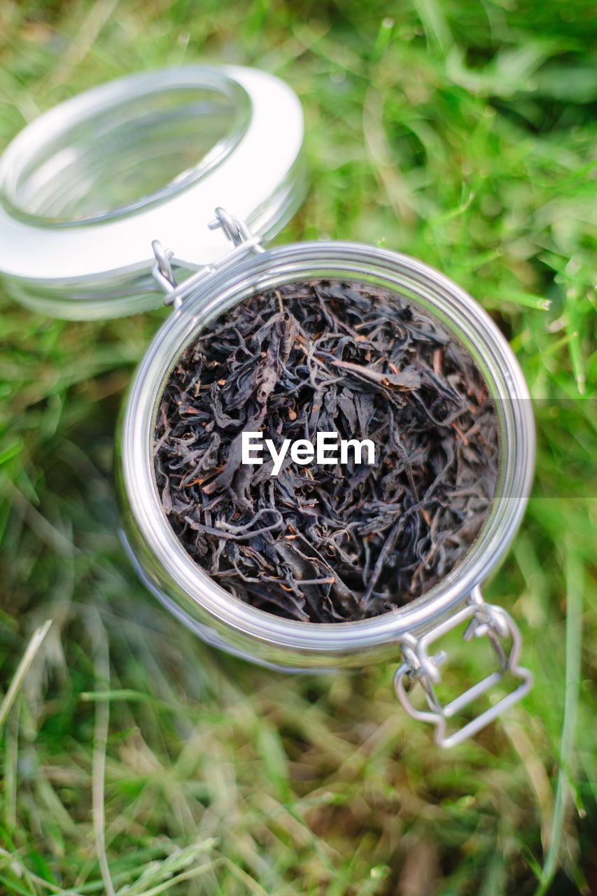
[INFO] depth at the loose leaf tea at (313, 501) (centimetres): 20.4
[INFO] true width of the jar glass wall at (197, 582) (centimetres): 10.1
[INFO] the metal clasp at (431, 673) width estimate (centimetres): 3.1
[INFO] the loose leaf tea at (313, 501) width (centimetres): 8.1
[INFO] Distance (the jar glass wall at (197, 582), the metal clasp at (431, 673)) (centimetres): 5.5
[INFO] the jar glass wall at (197, 582) distance from lens (centimetres): 19.8
